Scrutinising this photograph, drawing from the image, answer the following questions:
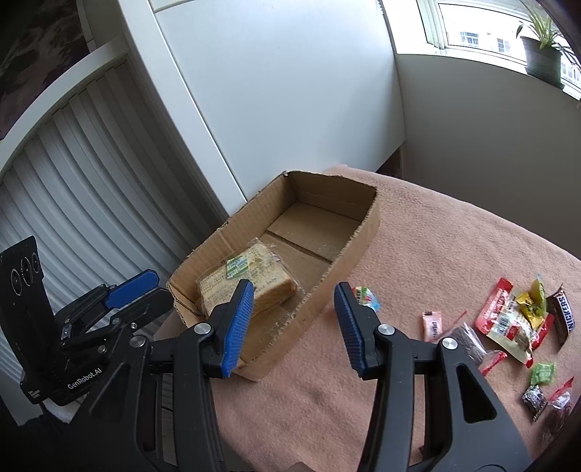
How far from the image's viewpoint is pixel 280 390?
0.180 m

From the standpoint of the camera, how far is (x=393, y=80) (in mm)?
513

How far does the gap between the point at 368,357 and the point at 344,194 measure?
0.255 meters

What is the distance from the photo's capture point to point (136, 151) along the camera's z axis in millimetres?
304

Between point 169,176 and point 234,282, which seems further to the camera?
point 169,176

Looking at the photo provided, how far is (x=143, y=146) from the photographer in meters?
0.309

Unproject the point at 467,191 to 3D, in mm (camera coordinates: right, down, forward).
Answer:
(614, -130, 591)

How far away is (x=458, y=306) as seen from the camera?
17.7 centimetres

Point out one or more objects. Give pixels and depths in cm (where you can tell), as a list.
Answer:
- red-and-white packet [508,323]
- low cardboard box [367,232]: 24.3 cm
- clear-wrapped yellow biscuit pack [271,279]
- cloth-covered table [454,247]: 22.4 cm
- white panel [276,91]: 30.7 cm
- small pink sachet [432,325]: 17.5 cm

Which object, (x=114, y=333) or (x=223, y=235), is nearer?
(x=114, y=333)

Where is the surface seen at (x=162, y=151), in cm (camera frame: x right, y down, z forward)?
(-22.8, -13.7, 33.5)

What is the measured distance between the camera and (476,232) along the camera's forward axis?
0.223m

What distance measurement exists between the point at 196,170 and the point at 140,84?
189 mm

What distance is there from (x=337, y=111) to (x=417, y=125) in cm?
38.3

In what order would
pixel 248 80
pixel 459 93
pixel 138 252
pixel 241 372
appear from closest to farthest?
pixel 241 372 → pixel 248 80 → pixel 138 252 → pixel 459 93

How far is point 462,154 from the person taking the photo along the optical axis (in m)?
0.527

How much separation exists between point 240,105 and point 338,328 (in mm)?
312

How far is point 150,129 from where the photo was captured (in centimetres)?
30.3
